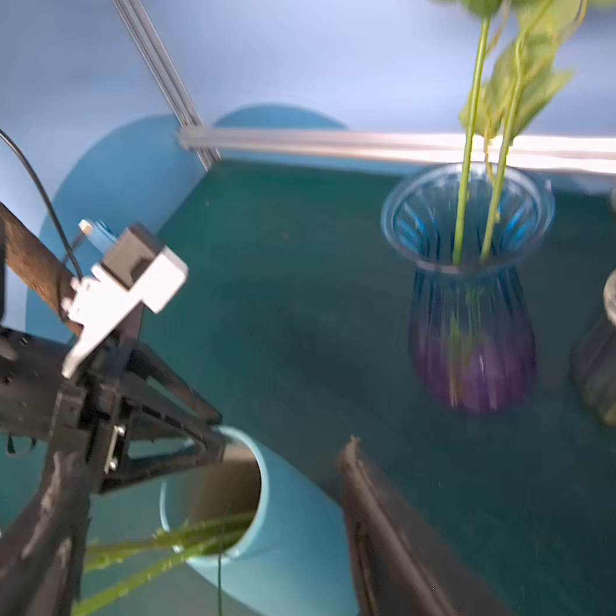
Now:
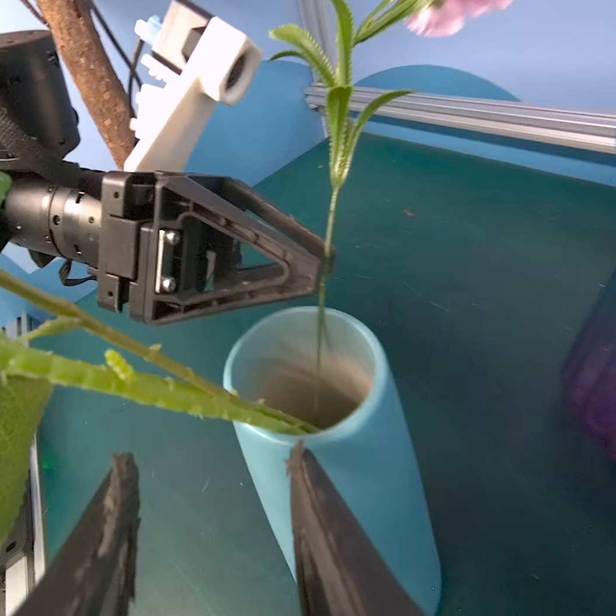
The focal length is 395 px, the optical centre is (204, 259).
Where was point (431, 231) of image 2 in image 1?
[304, 248]
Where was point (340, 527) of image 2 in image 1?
on the gripper
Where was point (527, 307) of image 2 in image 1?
[381, 299]
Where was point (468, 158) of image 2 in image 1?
[319, 172]
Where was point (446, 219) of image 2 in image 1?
[313, 234]
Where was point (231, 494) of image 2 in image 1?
hidden
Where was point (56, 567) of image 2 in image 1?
on the gripper
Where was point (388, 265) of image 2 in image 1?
[279, 289]
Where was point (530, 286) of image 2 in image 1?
[380, 280]
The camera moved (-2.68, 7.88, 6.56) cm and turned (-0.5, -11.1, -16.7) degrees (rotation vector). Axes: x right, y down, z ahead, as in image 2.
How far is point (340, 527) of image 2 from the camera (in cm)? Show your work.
In image 1: it moves with the camera, so can't triangulate
Depth ≈ 7.3 cm
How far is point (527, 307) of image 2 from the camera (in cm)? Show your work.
In image 1: (381, 299)
Lens distortion: small
Without the rotation = (381, 299) rotated by (0.5, 11.1, 16.7) degrees = (460, 366)
Shift in x = 460 − 527 = -67 px
Pixels from centre = 460 − 204 = 256 px
Depth = (focal length × move right − pixels from centre × move ahead) / shift = (395 × (-2.68) − 256 × 6.56) / (-67) = (-1058.6 − 1679.36) / (-67) = -2737.96 / (-67) = 40.9 cm
